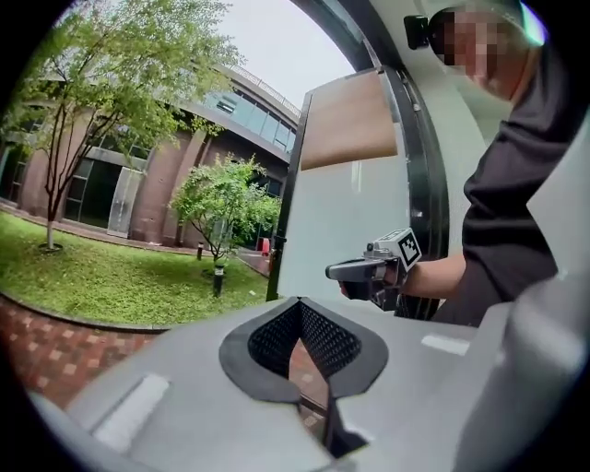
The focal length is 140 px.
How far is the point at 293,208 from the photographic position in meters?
0.859

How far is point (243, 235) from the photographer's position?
288.1cm

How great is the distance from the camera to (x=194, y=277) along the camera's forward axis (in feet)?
7.956

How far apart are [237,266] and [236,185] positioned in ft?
8.273

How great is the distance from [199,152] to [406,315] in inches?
302.47

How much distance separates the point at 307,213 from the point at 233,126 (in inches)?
283.78

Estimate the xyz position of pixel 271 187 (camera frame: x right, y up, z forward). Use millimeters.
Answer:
(-1348, 2451, 7161)

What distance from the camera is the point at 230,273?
3271 mm

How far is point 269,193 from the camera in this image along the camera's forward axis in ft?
23.364

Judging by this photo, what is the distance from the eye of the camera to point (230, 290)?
2335mm

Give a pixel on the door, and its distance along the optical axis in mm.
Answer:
[346,207], 666 mm

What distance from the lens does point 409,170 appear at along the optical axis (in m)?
0.499

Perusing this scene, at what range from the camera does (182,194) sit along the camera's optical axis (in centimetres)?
236.1

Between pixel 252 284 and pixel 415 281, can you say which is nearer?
pixel 415 281

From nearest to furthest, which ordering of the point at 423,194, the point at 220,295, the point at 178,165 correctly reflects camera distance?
the point at 423,194
the point at 220,295
the point at 178,165

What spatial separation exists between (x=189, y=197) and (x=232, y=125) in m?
5.198

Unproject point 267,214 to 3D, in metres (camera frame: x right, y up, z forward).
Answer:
(-0.673, 0.445, 3.178)
